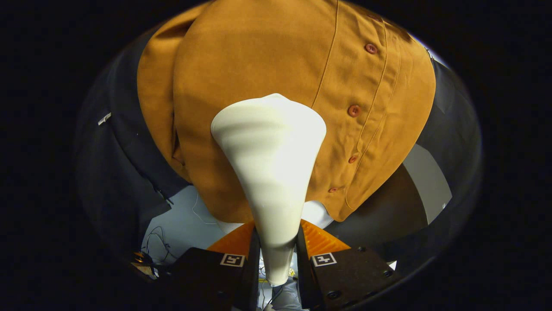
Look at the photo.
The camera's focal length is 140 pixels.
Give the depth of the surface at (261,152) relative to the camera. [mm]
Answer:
113
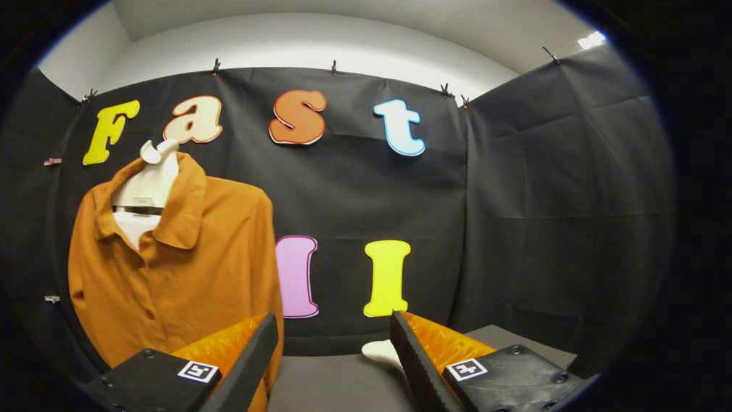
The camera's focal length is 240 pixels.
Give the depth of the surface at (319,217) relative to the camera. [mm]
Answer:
774
